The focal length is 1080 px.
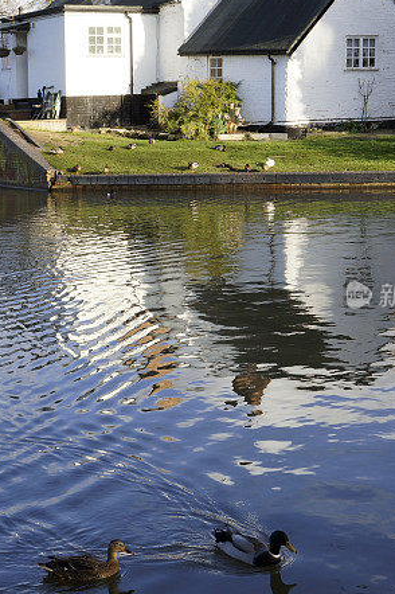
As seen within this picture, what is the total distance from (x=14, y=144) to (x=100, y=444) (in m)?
27.3

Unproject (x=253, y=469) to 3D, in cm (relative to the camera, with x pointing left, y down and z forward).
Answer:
(-42, 129, 803)

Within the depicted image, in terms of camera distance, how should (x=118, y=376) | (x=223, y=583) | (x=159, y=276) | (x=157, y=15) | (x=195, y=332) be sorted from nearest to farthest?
(x=223, y=583)
(x=118, y=376)
(x=195, y=332)
(x=159, y=276)
(x=157, y=15)

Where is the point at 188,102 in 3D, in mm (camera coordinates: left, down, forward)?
(333, -7407, 41045)

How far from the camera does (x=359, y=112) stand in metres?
42.6

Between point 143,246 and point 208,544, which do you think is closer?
point 208,544

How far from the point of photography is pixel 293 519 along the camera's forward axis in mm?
7119

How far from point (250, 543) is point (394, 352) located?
5.61 m

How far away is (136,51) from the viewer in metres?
44.1

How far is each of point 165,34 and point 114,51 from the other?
2.37 metres

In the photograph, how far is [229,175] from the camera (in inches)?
1245

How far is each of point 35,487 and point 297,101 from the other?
3495 centimetres

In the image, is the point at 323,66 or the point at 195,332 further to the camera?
the point at 323,66

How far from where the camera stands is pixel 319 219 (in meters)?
24.0

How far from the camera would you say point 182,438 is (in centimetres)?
873

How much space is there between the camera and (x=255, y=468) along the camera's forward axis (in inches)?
318

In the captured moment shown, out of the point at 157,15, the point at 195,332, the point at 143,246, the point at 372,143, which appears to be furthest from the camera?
the point at 157,15

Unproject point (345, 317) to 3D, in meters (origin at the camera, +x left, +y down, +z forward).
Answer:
(-1.85, 0.26, 13.43)

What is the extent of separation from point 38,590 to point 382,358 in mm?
6010

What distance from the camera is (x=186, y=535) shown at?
22.6 ft

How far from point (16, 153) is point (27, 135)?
9.51 ft

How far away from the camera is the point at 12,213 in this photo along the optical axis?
26663 millimetres

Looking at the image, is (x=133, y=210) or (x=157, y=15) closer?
(x=133, y=210)
